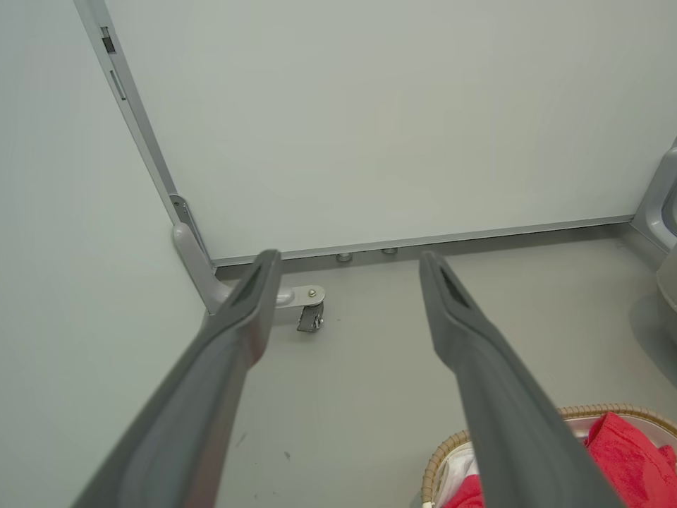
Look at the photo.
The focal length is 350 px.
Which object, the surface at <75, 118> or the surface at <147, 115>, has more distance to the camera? Of the surface at <75, 118> and the surface at <147, 115>, the more distant from the viewpoint is the surface at <147, 115>.
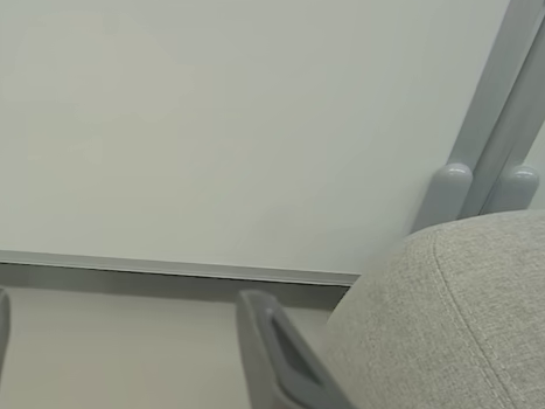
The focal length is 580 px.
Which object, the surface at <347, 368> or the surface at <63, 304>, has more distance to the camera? Of the surface at <347, 368> and the surface at <63, 304>, the more distant from the viewpoint is the surface at <63, 304>.
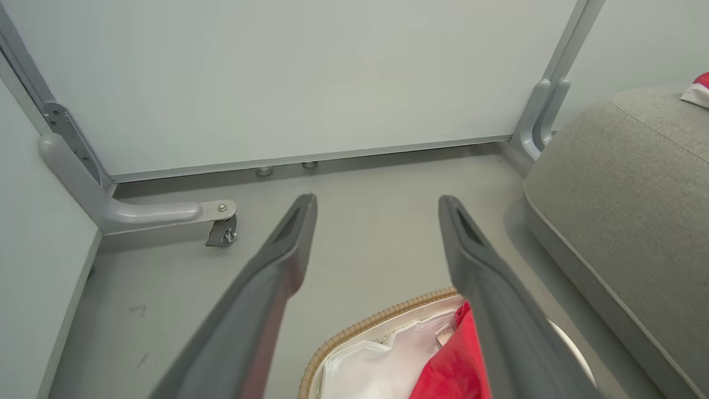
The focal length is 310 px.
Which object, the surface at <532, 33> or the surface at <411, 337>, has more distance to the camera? Of the surface at <532, 33> and the surface at <411, 337>, the more distant from the viewpoint is the surface at <532, 33>.
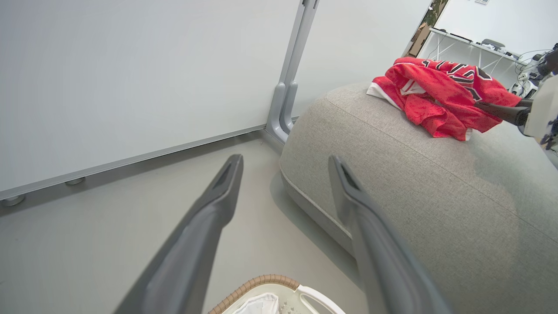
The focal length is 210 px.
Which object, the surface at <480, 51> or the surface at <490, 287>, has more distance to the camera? Of the surface at <480, 51> and the surface at <490, 287>, the more distant from the viewpoint is the surface at <480, 51>.
